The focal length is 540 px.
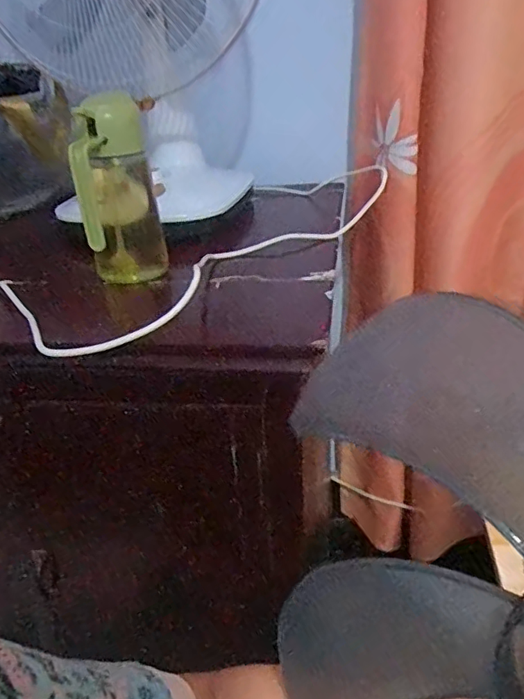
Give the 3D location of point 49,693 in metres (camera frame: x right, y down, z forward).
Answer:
(-0.099, 0.161, 0.256)

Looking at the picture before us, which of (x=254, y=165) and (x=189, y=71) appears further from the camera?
(x=254, y=165)

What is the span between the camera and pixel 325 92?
2.894 feet

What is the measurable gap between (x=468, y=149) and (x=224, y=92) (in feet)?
1.177

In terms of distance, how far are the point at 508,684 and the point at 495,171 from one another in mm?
741

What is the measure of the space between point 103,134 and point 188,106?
28.0 cm

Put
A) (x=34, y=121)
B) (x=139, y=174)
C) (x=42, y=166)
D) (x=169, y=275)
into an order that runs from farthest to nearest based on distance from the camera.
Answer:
(x=42, y=166)
(x=34, y=121)
(x=169, y=275)
(x=139, y=174)

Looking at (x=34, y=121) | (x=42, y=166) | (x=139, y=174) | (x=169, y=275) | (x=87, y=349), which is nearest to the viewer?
(x=87, y=349)

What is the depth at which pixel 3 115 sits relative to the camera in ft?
2.563

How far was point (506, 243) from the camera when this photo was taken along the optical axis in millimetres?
867

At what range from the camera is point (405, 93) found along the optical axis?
74.1 centimetres

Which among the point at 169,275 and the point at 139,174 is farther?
the point at 169,275

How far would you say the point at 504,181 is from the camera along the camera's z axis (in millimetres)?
812

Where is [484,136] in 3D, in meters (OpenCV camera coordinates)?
(0.316, -0.303, 0.771)

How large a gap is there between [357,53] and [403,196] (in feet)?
0.727

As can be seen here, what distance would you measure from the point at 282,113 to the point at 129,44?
0.296 meters

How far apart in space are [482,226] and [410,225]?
0.113 metres

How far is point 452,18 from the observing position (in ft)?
2.292

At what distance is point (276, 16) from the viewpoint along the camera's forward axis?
0.711 m

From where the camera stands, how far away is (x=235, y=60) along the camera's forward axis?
0.741m

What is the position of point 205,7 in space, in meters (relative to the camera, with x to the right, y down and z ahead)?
(-0.064, -0.391, 0.622)

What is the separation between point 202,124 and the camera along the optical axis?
79.9 cm

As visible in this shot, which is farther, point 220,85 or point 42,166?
point 42,166
